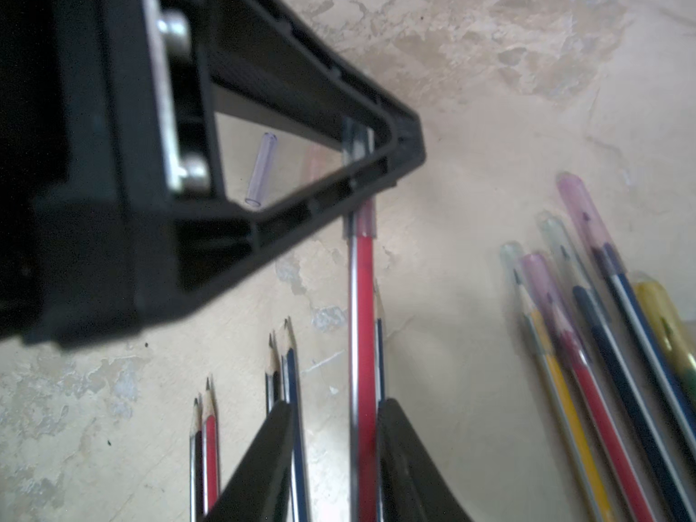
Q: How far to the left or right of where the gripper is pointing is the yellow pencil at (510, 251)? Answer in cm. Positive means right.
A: 8.7
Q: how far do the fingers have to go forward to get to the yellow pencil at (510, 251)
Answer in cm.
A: 7.4
